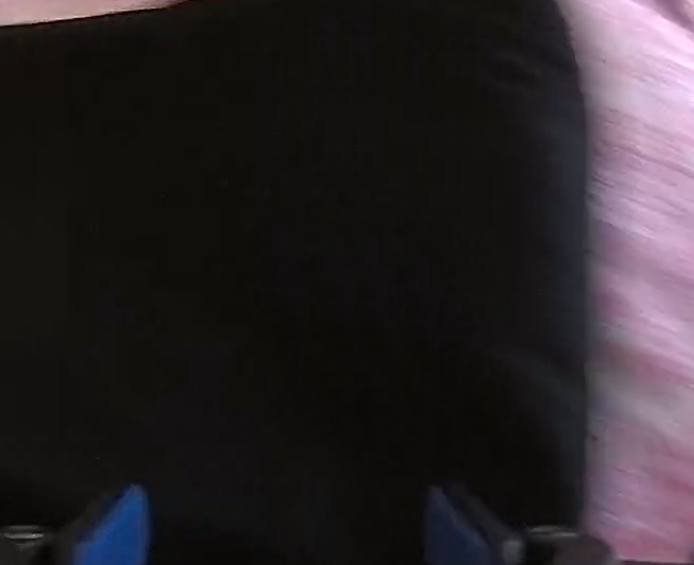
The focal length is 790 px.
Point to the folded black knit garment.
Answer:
[198,286]

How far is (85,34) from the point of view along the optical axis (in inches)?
13.49

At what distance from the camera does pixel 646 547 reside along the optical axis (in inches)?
9.07

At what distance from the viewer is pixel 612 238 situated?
29.7cm

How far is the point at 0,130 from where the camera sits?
323 mm

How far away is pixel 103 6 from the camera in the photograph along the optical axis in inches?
16.24

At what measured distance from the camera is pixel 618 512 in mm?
238

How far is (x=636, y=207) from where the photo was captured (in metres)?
0.306
